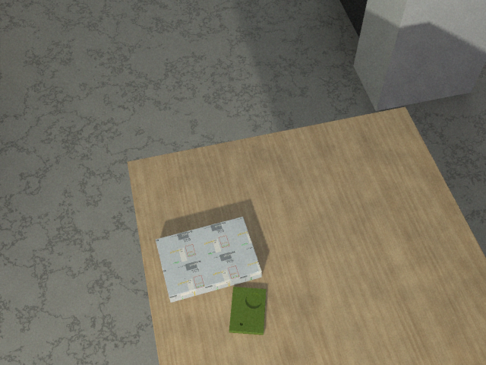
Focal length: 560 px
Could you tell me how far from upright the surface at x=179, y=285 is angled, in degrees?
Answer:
about 90°
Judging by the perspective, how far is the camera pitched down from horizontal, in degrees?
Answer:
about 56°
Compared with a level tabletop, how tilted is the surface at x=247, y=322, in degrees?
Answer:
about 0°
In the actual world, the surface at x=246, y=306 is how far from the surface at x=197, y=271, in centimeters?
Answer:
about 11.1 cm
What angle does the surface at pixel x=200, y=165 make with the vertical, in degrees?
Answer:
about 90°
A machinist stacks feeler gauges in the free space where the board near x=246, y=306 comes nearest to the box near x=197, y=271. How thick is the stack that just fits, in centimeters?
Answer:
about 0.6 cm
